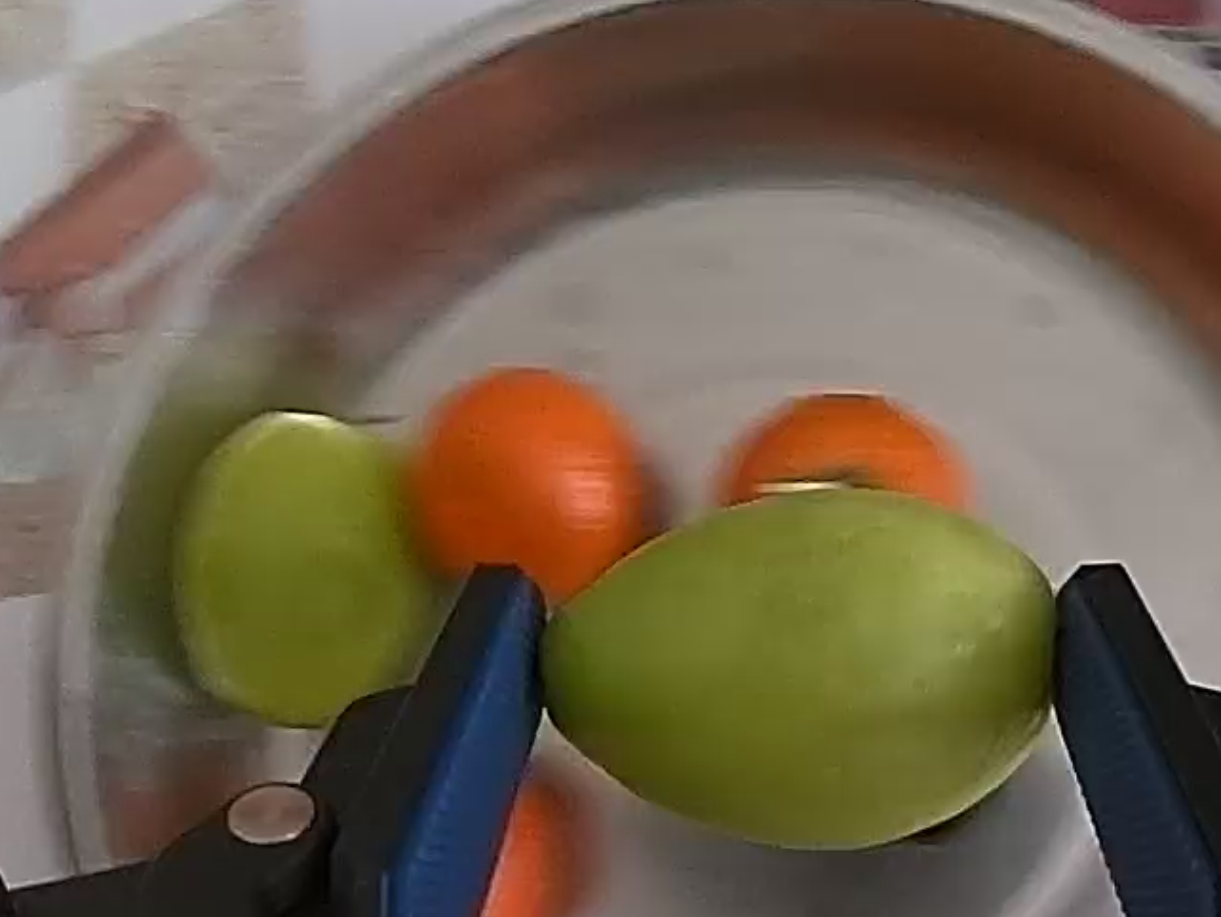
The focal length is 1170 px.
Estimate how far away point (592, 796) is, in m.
0.177
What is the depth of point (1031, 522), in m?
0.186
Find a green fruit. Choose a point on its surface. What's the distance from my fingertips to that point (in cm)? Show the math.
Where the fingertips would meet: at (797, 614), depth ≈ 12.9 cm
Green fruit: at (818, 663), depth ≈ 9.7 cm
Ahead = object depth - fingertip depth = 9.7 - 12.9 = -3.2 cm
Right of the fingertips ≈ 0.2 cm
Down from the fingertips ≈ -0.5 cm
Distance = √(ahead² + right² + down²) = √((-3.2)² + 0.2² + (-0.5)²) = 3.2 cm
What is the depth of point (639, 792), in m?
0.106
